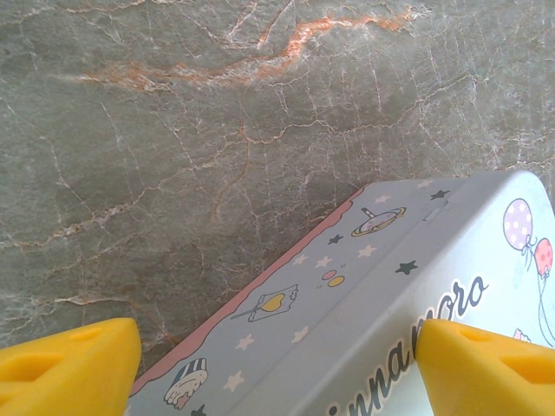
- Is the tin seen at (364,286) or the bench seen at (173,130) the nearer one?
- Comparing the tin seen at (364,286) and the bench seen at (173,130), the smaller distance from the camera belongs to the tin.
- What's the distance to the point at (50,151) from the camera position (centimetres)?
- The range from the camera to the point at (50,151) is 11.8 cm.
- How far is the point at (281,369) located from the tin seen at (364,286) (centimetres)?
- The actual distance between the point at (281,369) and the tin seen at (364,286) is close to 3.3 cm.
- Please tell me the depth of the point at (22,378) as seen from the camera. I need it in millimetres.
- The depth of the point at (22,378) is 71 mm.
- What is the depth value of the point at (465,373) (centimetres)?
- The camera sees the point at (465,373) at a depth of 7.2 cm.
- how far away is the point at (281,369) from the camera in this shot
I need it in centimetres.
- Measured from the camera, the point at (281,369) is 8.6 cm away.
